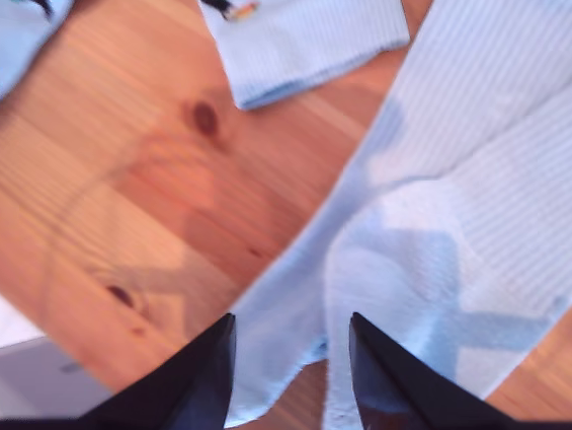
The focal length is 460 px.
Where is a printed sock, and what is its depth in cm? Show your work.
Position in the image: (464, 264)
Edges: (405, 186), (519, 362)
Size in the image = √((519 − 405)² + (362 − 186)²) = 210 px
True size ≈ 8.0 cm
Depth = focal length × true size ÷ size in the image = 460 × 8.0 ÷ 210 = 17.5 cm
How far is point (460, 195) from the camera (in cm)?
18.0
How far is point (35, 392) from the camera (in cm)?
24.5
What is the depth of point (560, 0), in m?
0.17
